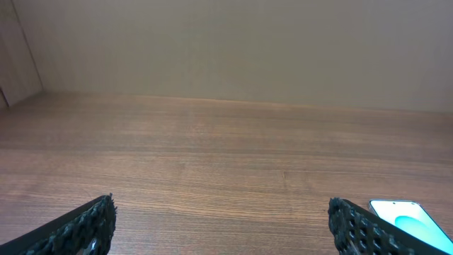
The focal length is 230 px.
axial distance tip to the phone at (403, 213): 15.2cm
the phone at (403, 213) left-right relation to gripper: right
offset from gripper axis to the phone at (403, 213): right: 23.7cm, then down: 16.3cm
